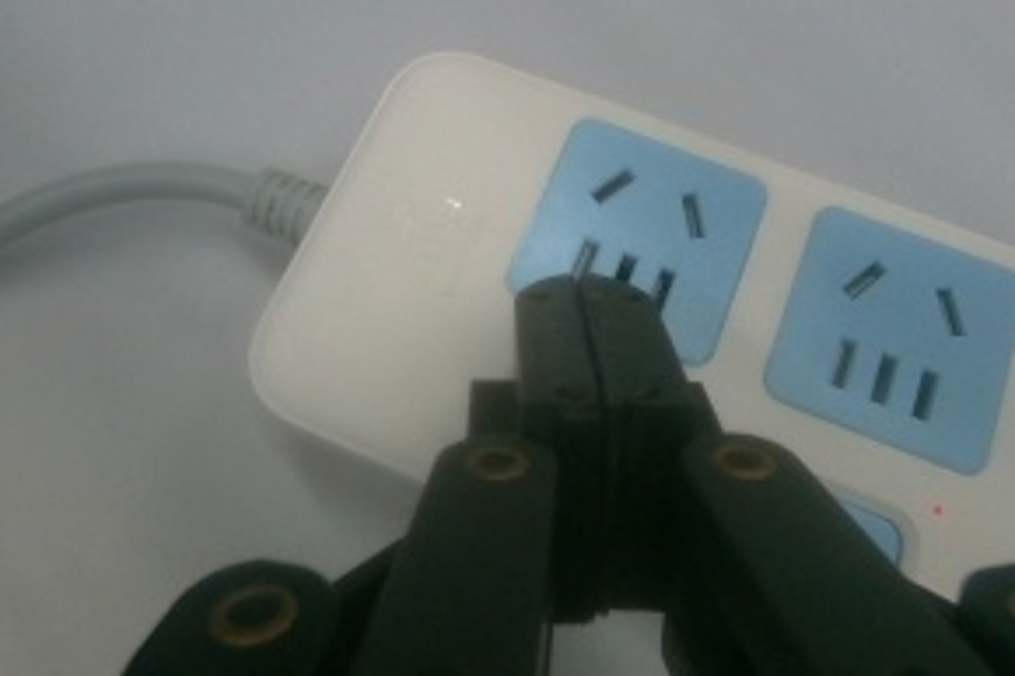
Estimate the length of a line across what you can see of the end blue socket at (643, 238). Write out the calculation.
Actual size ~ 3.4 cm
Edge pixels: (541, 197), (739, 277)
Size in the image = sqrt((739 - 541)**2 + (277 - 197)**2) = 214 px
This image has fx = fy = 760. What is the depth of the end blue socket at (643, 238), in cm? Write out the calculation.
Distance = focal length * actual size / size in the image = 760 * 3.4 / 214 = 12.1 cm
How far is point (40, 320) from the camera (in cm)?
15.0
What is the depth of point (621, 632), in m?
0.127
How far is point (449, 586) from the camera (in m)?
0.056
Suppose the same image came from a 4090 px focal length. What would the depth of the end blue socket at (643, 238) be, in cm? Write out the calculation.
Distance = focal length * actual size / size in the image = 4090 * 3.4 / 214 = 65.0 cm
